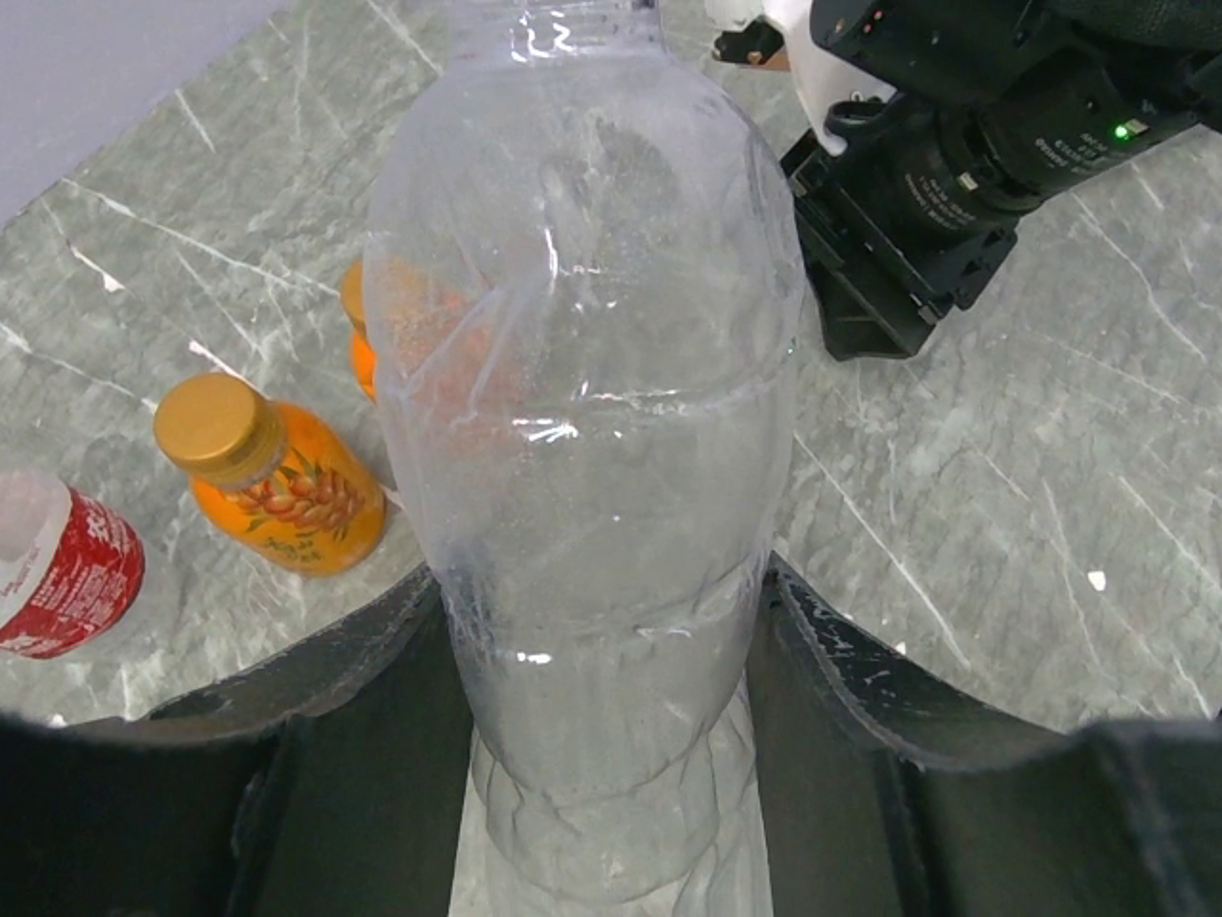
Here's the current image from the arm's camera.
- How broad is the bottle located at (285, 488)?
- ~6.0 cm
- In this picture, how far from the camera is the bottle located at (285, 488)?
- ~33.8 cm
